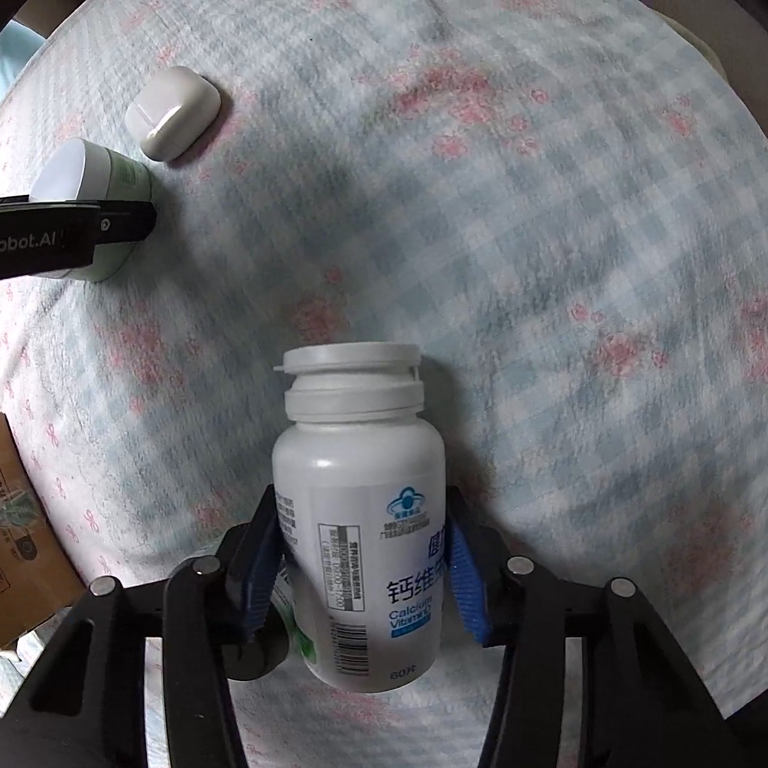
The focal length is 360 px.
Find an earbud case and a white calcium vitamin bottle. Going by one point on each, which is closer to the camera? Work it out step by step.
Earbud case: pixel (174, 113), depth ≈ 10.4 cm
White calcium vitamin bottle: pixel (360, 520), depth ≈ 8.3 cm
Compare the depths: 8.3 < 10.4
Answer: white calcium vitamin bottle
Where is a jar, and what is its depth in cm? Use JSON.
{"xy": [83, 178], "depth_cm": 9.5}
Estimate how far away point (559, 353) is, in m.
0.094
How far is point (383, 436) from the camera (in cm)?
8.5
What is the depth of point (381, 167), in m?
0.100
